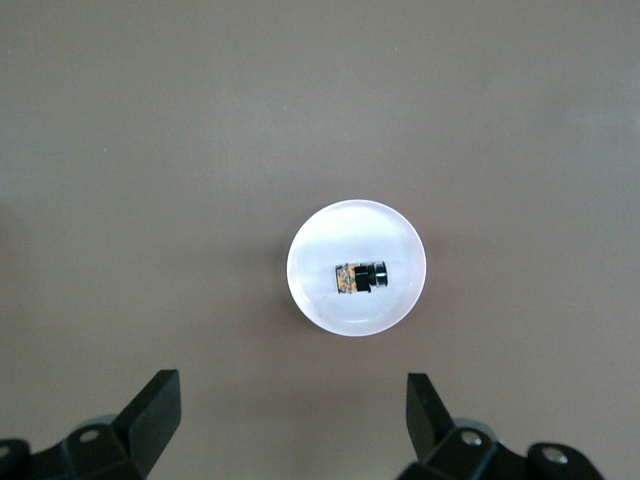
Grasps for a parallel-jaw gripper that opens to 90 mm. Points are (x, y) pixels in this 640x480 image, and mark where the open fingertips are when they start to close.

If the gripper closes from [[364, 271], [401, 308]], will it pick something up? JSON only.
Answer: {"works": false, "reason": "finger_hits_object"}

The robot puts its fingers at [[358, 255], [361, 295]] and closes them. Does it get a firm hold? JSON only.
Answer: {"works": true}

